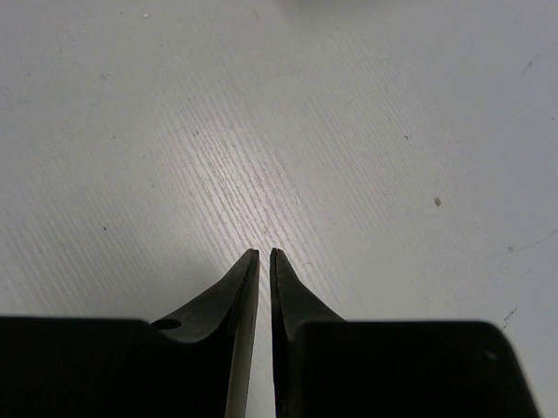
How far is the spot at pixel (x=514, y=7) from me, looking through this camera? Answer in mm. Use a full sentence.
Measured from the camera, the spot at pixel (x=514, y=7) is 327 millimetres away.

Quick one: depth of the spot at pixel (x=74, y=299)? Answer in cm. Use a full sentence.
In camera coordinates, the spot at pixel (x=74, y=299) has a depth of 22 centimetres.

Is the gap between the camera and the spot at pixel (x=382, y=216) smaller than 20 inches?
Yes

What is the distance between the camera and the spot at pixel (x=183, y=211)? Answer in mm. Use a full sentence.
Relative to the camera, the spot at pixel (x=183, y=211) sits at a depth of 240 millimetres.

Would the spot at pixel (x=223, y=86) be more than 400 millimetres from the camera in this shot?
No

